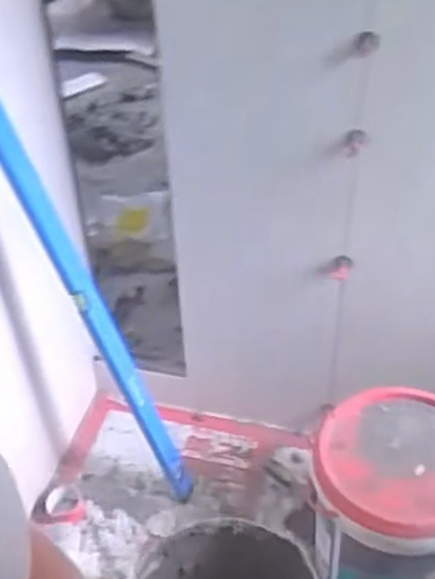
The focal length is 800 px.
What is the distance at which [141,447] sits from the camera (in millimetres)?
1871

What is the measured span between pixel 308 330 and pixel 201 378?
11.94 inches

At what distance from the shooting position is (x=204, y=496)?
1.753m

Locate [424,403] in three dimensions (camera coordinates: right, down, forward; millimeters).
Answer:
(373, 208, 1437)

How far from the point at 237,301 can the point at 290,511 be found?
46.9 centimetres

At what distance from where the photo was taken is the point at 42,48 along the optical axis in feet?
7.111

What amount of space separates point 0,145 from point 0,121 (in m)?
0.039

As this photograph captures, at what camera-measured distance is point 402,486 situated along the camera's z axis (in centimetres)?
132.3

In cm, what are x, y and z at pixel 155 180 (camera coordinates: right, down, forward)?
(-19.6, -33.3, 255.1)

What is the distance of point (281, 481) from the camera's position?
1738 mm

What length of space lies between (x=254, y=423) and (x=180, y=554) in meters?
0.574

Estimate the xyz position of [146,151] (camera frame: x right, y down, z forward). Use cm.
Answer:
(-23.1, -44.1, 265.7)

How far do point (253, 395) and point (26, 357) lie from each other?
1.784ft

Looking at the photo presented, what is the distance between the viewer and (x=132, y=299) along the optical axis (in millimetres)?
2275

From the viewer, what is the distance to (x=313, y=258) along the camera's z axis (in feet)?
5.337

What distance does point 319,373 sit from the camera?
1754 millimetres

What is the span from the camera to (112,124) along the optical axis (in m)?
2.885
